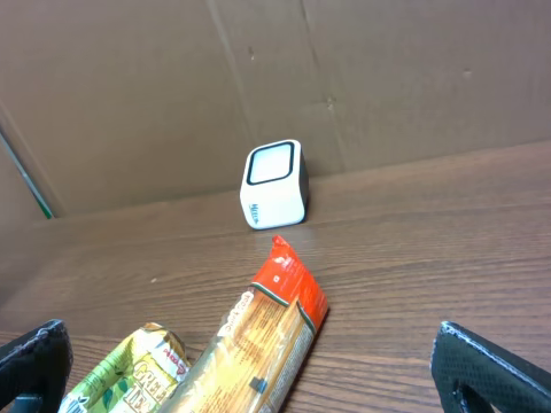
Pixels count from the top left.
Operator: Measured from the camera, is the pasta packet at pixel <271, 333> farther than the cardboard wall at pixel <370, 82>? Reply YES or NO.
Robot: NO
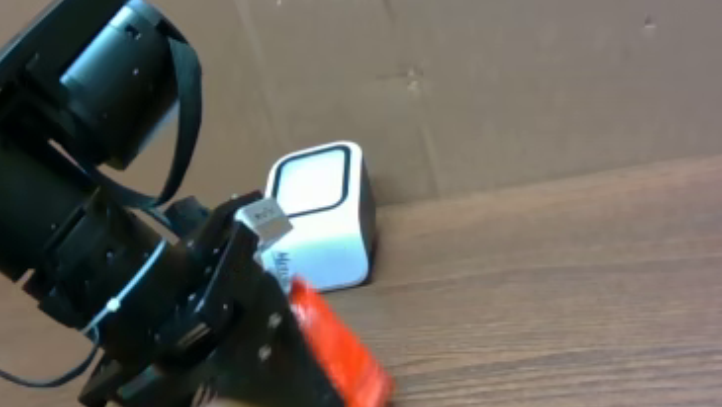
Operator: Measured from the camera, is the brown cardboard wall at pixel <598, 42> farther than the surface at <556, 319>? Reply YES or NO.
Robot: YES
